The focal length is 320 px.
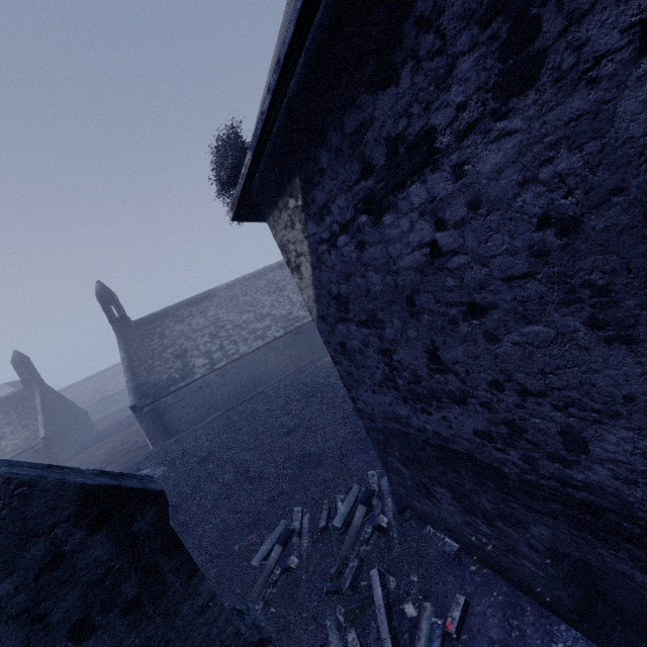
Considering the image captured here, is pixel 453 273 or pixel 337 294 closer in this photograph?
pixel 453 273

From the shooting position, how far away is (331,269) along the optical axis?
194 inches

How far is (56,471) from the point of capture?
107 inches

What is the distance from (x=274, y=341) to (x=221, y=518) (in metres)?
17.0

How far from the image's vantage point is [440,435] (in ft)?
14.5

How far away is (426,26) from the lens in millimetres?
2203

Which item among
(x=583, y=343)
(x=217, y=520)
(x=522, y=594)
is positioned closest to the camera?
(x=583, y=343)

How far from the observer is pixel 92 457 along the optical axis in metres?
28.5

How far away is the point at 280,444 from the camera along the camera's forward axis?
476 inches

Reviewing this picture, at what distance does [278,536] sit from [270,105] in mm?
8238

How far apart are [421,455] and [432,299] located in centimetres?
300

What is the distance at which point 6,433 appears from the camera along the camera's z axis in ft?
109

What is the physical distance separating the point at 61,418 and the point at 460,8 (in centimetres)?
4961

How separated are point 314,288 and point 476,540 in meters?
4.74

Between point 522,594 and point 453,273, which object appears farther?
point 522,594

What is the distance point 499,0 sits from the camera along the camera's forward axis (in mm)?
1812

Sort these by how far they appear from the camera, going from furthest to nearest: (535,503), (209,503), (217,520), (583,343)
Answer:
(209,503) > (217,520) > (535,503) > (583,343)

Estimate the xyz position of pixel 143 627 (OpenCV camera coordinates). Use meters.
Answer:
(-1.47, 2.47, 2.63)

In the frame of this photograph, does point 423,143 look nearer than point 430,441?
Yes

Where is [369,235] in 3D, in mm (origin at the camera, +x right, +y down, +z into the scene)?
(533, -1025, 3748)

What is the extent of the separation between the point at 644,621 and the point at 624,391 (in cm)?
337

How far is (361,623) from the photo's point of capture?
4.89 metres

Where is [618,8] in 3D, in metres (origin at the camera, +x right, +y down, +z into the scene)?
(1.35, -1.44, 1.48)
